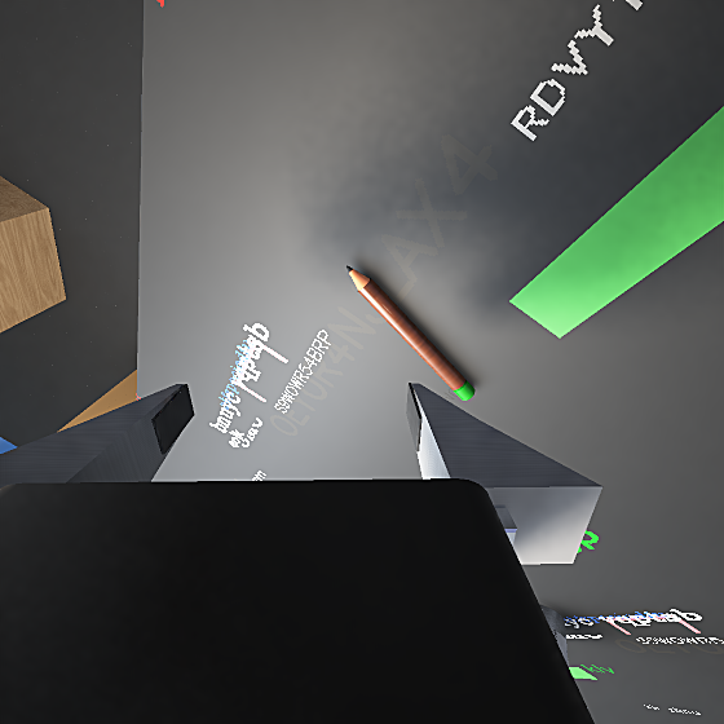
I need to know: is point (334, 475) over 40 cm from the camera?
=> No
Point (388, 287): less than 8.7 cm from camera?
=> No
Depth estimate for the pen seen at (411, 334), please.
=> From the lens, the pen seen at (411, 334) is about 16.2 cm away.
What is the true 3D distance from point (56, 387) to the pen seen at (411, 334)?
=> A string stretched from point (56, 387) to the pen seen at (411, 334) would measure 289.3 cm.
distance from camera to point (347, 23)?
=> The depth at point (347, 23) is 10.7 cm.
I'm trying to tell which is farther from the camera, point (56, 387) or point (354, 191).
=> Between point (56, 387) and point (354, 191), the object deeper in the scene is point (56, 387).
